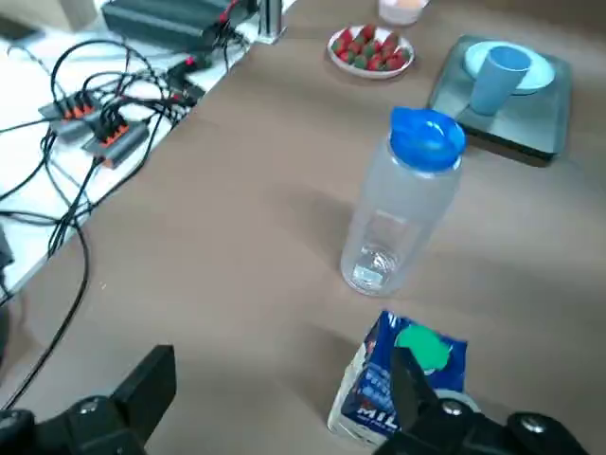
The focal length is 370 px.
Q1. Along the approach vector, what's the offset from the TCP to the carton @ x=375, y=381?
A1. Around 9.4 centimeters.

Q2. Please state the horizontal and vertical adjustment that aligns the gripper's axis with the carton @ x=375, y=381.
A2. Right: 5.6 centimeters; down: 6.6 centimeters.

